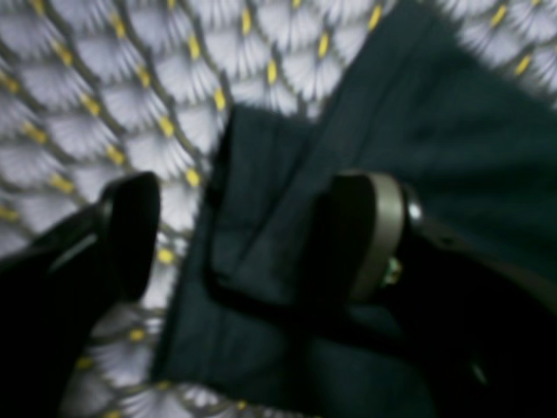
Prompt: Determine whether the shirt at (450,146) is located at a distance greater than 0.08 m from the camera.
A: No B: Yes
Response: B

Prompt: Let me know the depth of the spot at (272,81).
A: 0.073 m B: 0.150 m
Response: B

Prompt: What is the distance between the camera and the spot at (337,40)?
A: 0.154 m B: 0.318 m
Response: A

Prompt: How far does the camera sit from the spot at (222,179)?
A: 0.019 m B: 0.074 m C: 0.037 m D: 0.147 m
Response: D

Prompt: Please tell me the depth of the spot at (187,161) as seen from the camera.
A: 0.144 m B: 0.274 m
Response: A

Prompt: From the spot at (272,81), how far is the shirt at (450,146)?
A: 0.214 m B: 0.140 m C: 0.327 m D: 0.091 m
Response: D

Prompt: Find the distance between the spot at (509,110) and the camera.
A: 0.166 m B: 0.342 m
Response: A

